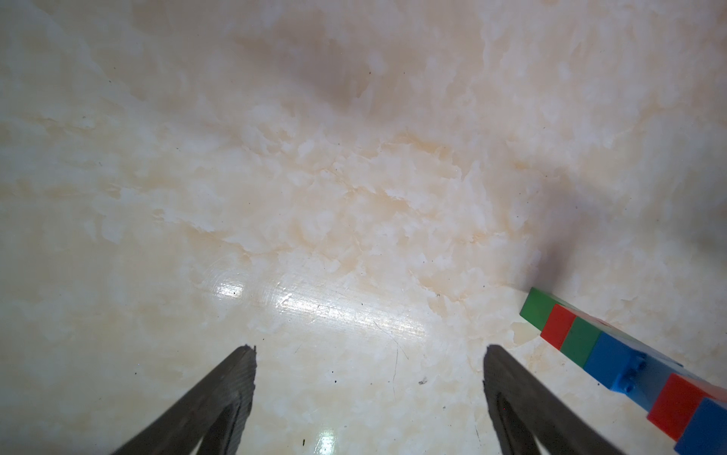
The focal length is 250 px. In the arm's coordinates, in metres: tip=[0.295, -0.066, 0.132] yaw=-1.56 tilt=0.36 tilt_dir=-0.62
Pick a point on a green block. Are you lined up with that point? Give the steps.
Green block: pixel (584, 334)
Spot straight below the gripper: (332, 258)
Gap right in the image ≈ 0.188 m
Gap up in the image ≈ -0.051 m
Image right, in the arm's axes = (cos(yaw), sin(yaw)) = (cos(-1.56), sin(-1.56)) = (0.011, -1.000)
Image up, in the arm's axes = (-sin(yaw), cos(yaw)) = (1.000, 0.011)
Move = gap right × image right + gap up × image up = 0.188 × (0.011, -1.000) + (-0.051) × (1.000, 0.011) = (-0.049, -0.189) m
Target = tip + move = (0.295, -0.066) + (-0.049, -0.189) = (0.246, -0.255) m
Distance to move = √((-0.049)² + (-0.189)²) = 0.195 m
Lined up (within 0.02 m)? 0.195 ≥ 0.02, so no
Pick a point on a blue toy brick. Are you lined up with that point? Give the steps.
Blue toy brick: pixel (634, 373)
Spot straight below the gripper: (332, 258)
Gap right in the image ≈ 0.194 m
Gap up in the image ≈ -0.061 m
Image right, in the arm's axes = (cos(yaw), sin(yaw)) = (cos(-1.56), sin(-1.56)) = (0.011, -1.000)
Image up, in the arm's axes = (-sin(yaw), cos(yaw)) = (1.000, 0.011)
Move = gap right × image right + gap up × image up = 0.194 × (0.011, -1.000) + (-0.061) × (1.000, 0.011) = (-0.059, -0.195) m
Target = tip + move = (0.295, -0.066) + (-0.059, -0.195) = (0.236, -0.261) m
Distance to move = √((-0.059)² + (-0.195)²) = 0.204 m
Lined up (within 0.02 m)? 0.204 ≥ 0.02, so no
